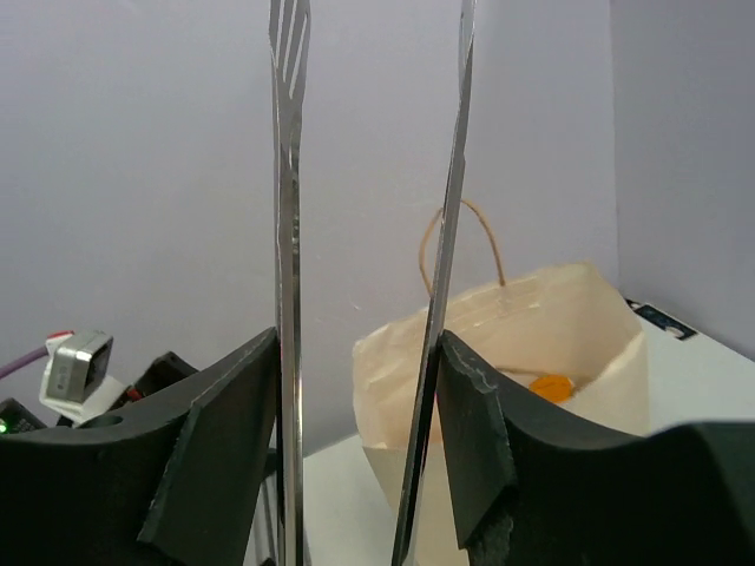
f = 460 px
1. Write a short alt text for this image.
Robot gripper facing an open container on a table
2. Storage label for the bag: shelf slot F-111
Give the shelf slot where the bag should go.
F-111
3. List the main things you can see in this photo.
A bag, gripper fingers, a wall, a white surface, dark equipment
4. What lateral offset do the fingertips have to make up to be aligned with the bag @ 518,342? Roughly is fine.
right 163 mm
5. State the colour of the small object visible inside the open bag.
The object inside the bag is orange.
